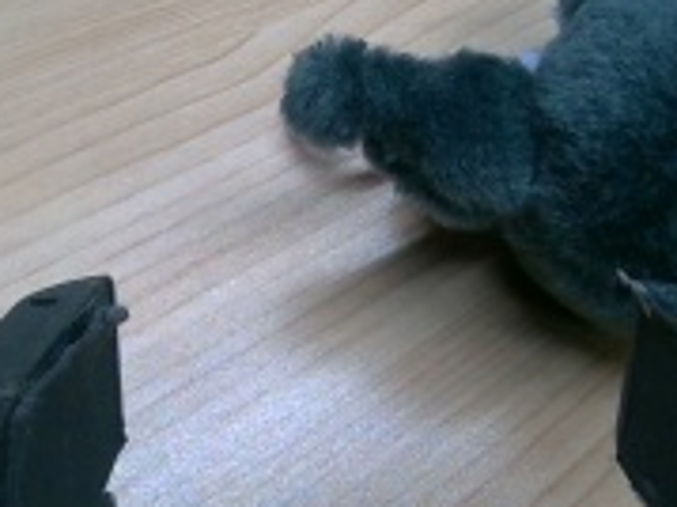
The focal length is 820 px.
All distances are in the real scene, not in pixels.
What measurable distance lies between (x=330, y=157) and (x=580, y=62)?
60 mm

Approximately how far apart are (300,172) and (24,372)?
4.00 inches

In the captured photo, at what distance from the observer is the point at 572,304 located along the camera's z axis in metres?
0.130

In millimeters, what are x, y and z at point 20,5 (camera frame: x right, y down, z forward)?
(-78, -61, 199)

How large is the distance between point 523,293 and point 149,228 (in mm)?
72

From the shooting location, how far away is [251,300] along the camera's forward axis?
14.9cm

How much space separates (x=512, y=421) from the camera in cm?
13.7

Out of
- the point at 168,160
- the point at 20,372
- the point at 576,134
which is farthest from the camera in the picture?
the point at 168,160

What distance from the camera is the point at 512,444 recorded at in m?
0.134

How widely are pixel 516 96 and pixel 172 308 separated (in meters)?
0.069

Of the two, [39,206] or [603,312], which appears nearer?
[603,312]

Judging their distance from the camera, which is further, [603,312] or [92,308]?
[603,312]

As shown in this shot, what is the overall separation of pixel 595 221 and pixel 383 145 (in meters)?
0.033

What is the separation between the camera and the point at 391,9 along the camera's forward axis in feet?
0.665

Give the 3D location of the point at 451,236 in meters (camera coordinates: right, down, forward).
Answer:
(0.022, -0.003, 0.160)

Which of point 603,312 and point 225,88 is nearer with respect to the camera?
point 603,312

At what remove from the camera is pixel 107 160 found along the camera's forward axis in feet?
0.554

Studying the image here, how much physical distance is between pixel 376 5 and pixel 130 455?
0.126 metres

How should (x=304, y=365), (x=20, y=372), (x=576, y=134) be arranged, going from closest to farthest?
(x=20, y=372), (x=576, y=134), (x=304, y=365)

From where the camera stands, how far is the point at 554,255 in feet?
0.412

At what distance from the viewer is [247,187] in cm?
16.6

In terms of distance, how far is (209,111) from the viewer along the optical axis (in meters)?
0.179

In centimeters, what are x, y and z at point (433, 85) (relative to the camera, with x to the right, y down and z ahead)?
(1.4, -2.5, 12.7)
